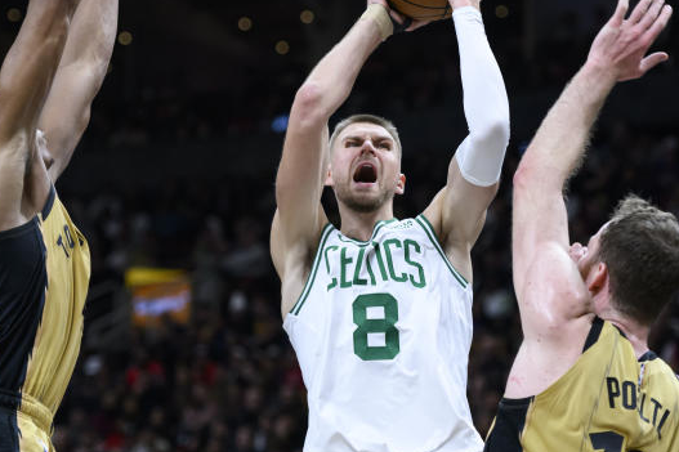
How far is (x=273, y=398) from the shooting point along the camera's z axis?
16444mm

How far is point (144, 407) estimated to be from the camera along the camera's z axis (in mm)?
17734

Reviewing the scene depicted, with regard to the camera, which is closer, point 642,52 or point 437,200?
point 642,52

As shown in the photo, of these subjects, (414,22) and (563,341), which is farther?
(414,22)

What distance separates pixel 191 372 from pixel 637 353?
1500 cm

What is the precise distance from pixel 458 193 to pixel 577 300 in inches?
52.9

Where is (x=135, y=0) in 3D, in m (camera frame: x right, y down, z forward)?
(-3.88, -4.30, 27.61)

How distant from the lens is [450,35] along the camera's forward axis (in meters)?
27.6

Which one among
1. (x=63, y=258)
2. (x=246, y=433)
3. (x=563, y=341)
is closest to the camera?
(x=563, y=341)

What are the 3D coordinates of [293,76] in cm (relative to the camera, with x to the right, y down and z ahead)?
(-83, -267, 2580)

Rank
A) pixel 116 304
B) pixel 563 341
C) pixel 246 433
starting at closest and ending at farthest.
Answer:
pixel 563 341 → pixel 246 433 → pixel 116 304

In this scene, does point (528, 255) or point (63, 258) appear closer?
point (528, 255)

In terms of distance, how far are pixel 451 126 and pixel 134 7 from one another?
8.38 meters

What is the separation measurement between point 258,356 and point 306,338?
42.5 feet

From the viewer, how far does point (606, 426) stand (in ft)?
11.2

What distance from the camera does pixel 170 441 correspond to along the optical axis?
55.1ft

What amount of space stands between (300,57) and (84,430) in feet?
47.1

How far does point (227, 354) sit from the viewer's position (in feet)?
60.4

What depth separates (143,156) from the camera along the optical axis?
25.7 metres

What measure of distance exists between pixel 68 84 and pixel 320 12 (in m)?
20.9

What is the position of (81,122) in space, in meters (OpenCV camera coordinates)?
(-0.83, -0.33, 4.67)

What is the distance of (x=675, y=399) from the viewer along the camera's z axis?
355 centimetres

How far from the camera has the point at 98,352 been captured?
871 inches
